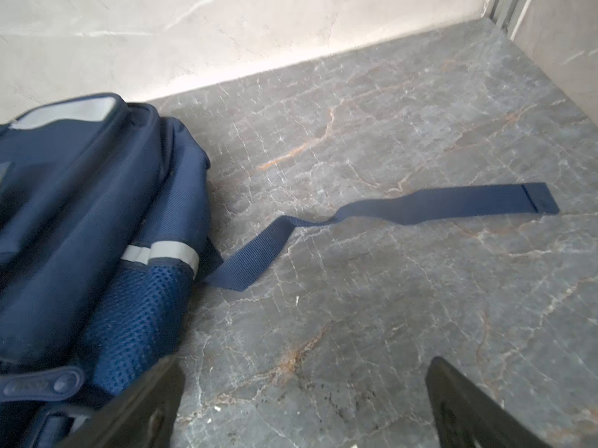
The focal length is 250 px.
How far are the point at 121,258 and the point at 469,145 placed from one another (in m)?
0.29

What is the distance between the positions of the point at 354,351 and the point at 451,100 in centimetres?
24.8

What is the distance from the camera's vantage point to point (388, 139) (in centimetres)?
24.2

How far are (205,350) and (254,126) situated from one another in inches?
8.66

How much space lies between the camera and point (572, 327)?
0.14 metres

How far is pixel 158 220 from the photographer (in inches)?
7.22

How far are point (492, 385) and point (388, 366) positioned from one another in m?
0.06

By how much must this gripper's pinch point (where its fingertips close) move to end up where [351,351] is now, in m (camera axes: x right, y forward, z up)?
(0.032, 0.065, -0.026)

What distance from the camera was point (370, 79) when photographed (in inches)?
11.57

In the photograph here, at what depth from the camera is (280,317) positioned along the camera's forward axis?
17.9cm

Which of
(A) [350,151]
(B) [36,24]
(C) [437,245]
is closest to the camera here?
(C) [437,245]

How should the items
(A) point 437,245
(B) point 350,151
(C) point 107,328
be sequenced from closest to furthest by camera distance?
(C) point 107,328 → (A) point 437,245 → (B) point 350,151

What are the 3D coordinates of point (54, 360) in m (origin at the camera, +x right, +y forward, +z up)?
(-0.126, 0.133, -0.066)

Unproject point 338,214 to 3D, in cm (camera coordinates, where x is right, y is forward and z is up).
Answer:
(3.3, 21.1, 0.7)

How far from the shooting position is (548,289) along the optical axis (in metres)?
0.15

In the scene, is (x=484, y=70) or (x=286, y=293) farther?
(x=484, y=70)

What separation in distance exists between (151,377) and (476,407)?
9.6cm

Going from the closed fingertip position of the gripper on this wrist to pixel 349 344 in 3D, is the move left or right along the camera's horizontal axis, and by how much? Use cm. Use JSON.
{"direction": "right", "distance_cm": 3.1}

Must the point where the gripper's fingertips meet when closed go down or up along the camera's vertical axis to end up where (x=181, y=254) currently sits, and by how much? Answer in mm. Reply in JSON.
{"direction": "up", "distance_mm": 32}

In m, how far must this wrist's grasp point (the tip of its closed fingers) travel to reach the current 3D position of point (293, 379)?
0.08

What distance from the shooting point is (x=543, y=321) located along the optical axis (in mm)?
147

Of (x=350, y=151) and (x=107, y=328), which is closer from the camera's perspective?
(x=107, y=328)

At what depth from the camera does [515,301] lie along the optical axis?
155 millimetres

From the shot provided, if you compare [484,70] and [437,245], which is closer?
[437,245]

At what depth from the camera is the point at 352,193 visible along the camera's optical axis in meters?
0.22

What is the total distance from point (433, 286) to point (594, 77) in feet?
0.89

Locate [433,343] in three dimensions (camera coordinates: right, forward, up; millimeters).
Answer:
(83, 153, -69)
